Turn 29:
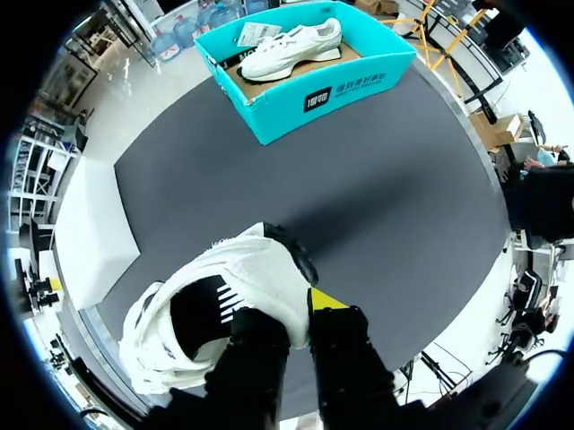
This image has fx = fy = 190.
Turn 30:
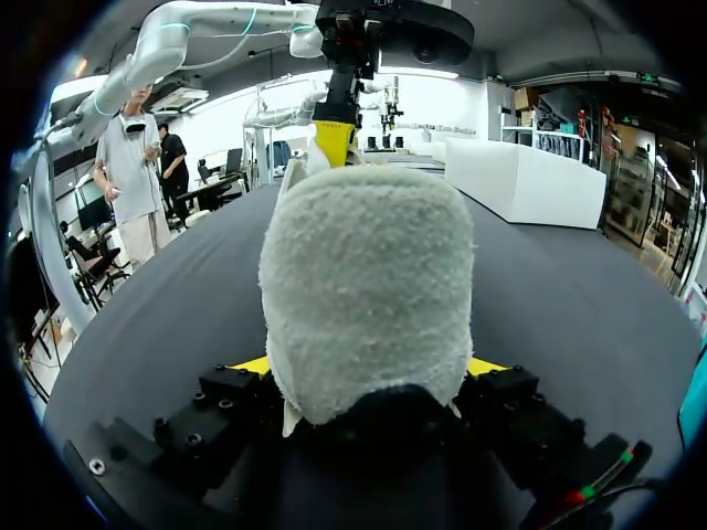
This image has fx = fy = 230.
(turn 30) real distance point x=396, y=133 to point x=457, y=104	65.4 inches
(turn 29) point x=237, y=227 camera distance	14.0 inches
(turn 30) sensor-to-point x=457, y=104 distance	139.6 inches
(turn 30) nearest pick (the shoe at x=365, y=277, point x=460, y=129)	the shoe at x=365, y=277
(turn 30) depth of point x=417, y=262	2.4 inches
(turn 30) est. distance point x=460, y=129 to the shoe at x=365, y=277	169.9 inches
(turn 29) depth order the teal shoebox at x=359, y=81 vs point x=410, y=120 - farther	point x=410, y=120
